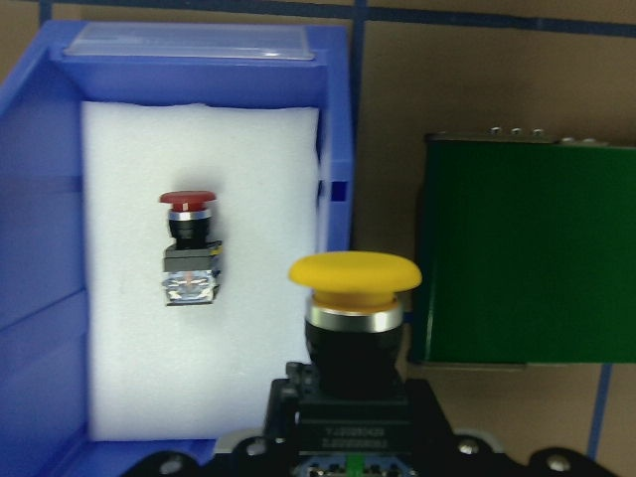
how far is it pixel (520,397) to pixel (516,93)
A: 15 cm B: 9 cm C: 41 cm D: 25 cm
D
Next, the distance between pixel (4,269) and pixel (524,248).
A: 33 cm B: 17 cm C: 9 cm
A
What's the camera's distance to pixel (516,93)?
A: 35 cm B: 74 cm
A
